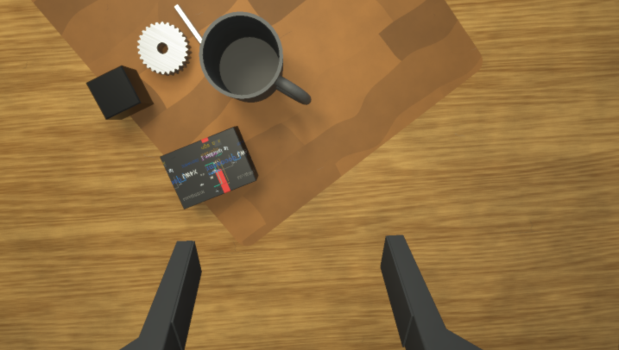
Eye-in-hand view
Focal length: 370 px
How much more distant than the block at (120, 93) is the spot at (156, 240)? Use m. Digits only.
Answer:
0.065
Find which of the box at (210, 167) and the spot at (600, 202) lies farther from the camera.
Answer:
spot at (600, 202)
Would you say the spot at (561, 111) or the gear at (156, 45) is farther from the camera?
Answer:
spot at (561, 111)
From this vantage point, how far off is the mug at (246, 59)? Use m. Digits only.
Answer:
0.394
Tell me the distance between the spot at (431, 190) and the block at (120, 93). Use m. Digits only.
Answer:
0.348
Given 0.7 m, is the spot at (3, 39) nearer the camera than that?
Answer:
Yep.
